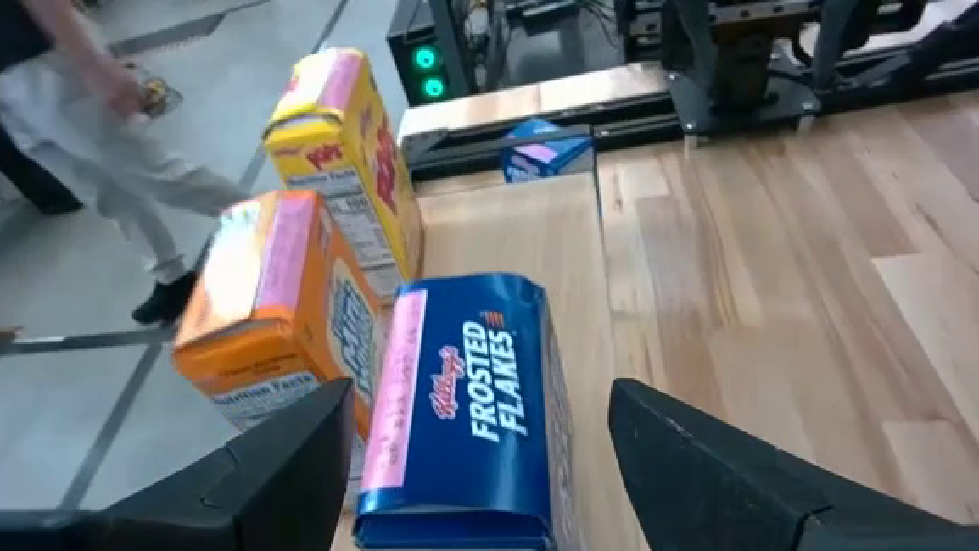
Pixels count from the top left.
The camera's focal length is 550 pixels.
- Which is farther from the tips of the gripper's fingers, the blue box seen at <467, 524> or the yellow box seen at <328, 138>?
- The yellow box.
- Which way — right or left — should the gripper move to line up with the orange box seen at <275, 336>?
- Left.
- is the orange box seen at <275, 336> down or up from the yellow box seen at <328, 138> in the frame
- Down.
